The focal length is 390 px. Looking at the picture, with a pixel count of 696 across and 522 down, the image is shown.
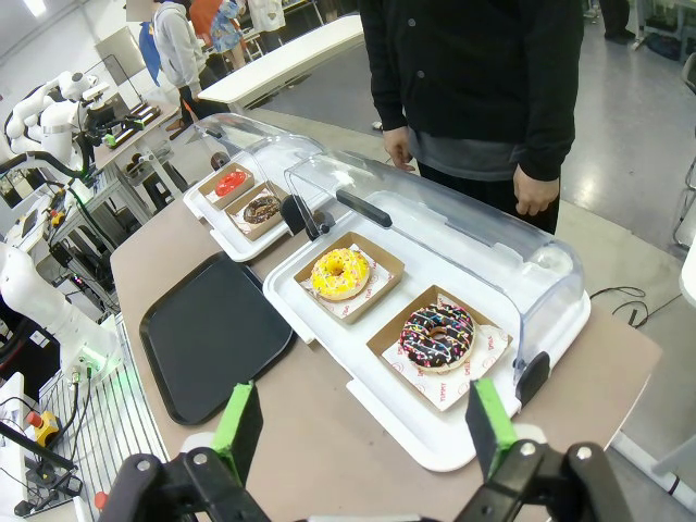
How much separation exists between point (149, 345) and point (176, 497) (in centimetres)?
71.4

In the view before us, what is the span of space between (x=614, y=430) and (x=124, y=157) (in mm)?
2391

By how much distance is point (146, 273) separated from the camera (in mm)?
880

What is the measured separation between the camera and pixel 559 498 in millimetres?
85

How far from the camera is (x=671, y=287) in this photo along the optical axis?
1121 mm

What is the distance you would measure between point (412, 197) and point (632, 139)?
6.804 feet

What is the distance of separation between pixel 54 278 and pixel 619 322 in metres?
2.570

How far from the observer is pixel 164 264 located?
87.0 centimetres

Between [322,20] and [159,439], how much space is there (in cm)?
485.8

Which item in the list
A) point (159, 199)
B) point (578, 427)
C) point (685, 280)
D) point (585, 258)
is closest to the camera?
point (578, 427)

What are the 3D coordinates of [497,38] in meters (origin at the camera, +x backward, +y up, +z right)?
(-0.527, 0.372, 0.240)

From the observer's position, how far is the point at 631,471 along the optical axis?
2.757ft

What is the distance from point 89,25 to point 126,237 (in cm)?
371.0

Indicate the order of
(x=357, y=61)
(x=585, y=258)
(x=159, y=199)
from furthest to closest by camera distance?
(x=357, y=61)
(x=159, y=199)
(x=585, y=258)

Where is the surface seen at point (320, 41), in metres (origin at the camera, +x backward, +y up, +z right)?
(-1.603, 1.047, -0.131)

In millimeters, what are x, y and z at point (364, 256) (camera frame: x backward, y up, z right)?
(-635, 21, 26)

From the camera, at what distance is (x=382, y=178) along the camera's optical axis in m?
0.535

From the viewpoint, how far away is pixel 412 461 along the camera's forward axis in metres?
0.414

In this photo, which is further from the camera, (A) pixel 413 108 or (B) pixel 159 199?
(B) pixel 159 199

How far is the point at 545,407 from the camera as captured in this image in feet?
1.308

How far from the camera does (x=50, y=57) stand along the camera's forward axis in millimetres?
3374

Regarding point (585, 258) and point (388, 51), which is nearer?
point (388, 51)

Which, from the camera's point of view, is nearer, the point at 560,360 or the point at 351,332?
the point at 560,360
